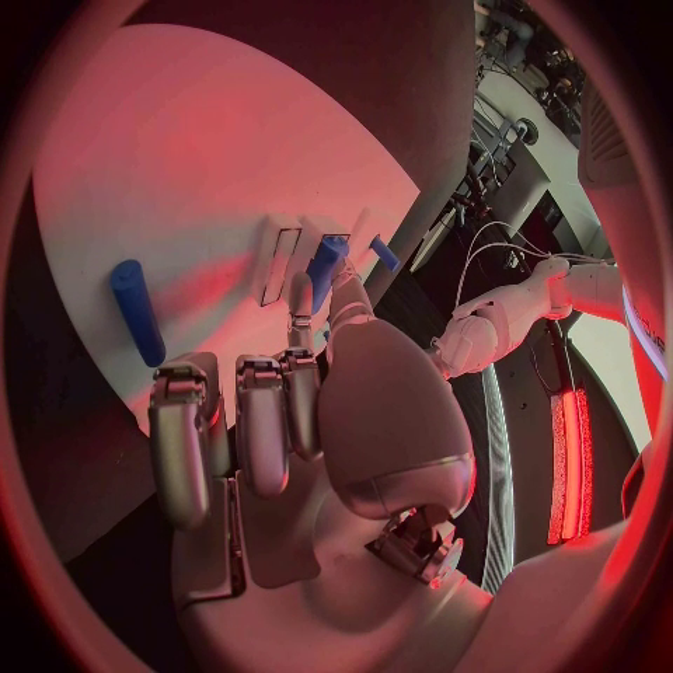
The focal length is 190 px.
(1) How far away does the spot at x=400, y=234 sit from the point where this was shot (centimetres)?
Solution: 35.5 centimetres
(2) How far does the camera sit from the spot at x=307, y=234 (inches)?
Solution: 4.7 inches
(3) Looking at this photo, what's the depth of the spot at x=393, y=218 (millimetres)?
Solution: 251 millimetres
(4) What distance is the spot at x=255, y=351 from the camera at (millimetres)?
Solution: 201 millimetres
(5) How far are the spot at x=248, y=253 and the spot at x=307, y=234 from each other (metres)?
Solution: 0.040 metres
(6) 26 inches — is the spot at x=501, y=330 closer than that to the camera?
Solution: yep
